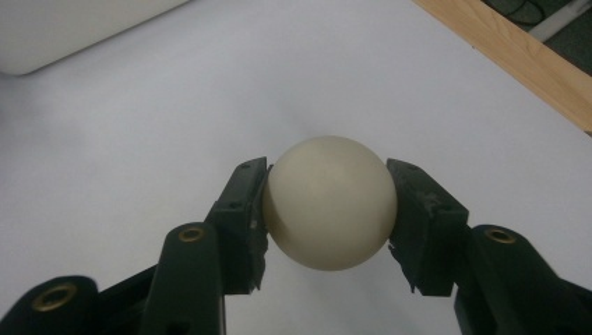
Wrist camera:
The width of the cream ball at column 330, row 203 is 4 centimeters.
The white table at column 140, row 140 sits 25 centimeters from the camera.
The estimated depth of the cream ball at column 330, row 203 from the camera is 7 centimeters.
